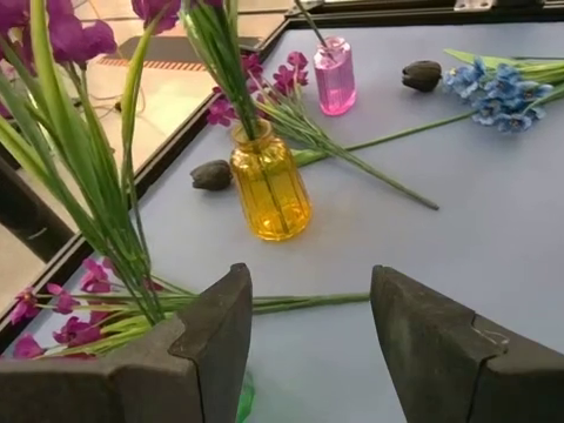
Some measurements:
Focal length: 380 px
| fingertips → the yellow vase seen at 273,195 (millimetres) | 232 |
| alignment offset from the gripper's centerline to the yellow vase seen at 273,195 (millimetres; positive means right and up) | [-16, -44] |
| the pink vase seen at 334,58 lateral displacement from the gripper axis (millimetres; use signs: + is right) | 56 |
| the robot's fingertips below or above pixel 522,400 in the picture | above |
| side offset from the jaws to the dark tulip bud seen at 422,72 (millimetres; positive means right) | 163 |
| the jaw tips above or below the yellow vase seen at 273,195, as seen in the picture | below |
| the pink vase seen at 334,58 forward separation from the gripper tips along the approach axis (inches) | 15.7 |
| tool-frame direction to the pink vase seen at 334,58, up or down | up |
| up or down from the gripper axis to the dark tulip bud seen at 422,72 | up |
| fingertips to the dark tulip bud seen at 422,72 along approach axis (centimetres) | 39.5 |
